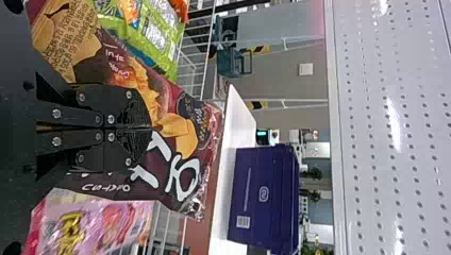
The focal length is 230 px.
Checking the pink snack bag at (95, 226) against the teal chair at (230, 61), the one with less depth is the pink snack bag.
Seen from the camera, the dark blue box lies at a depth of 1185 mm.
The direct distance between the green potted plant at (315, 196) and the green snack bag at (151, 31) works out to 13544 mm.
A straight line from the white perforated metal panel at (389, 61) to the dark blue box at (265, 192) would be 926 mm long.
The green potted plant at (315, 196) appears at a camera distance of 12449 mm.
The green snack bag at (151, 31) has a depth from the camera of 418 mm.
